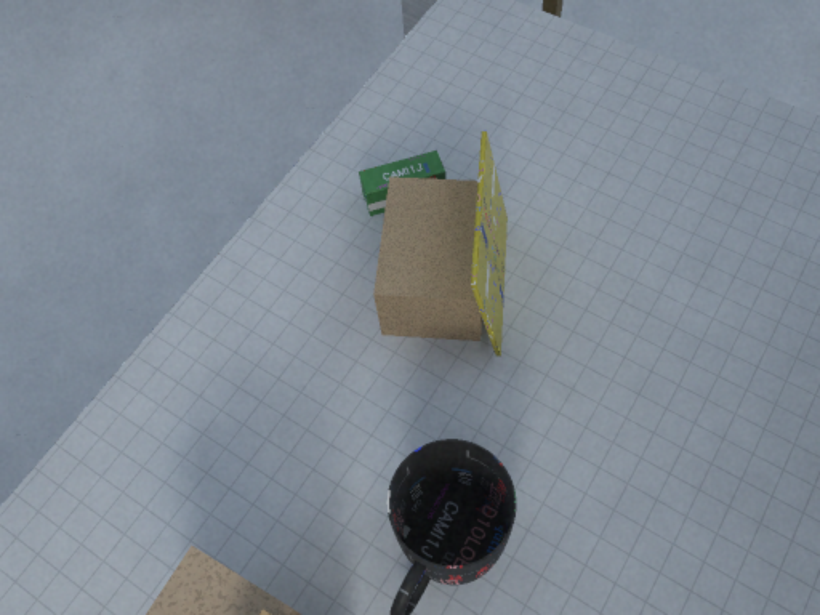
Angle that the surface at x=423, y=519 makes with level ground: 0°
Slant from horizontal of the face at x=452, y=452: 89°
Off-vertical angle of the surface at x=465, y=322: 0°
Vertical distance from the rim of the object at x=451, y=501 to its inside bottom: 3.8in
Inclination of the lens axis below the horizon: 62°
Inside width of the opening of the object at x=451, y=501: 3.4in
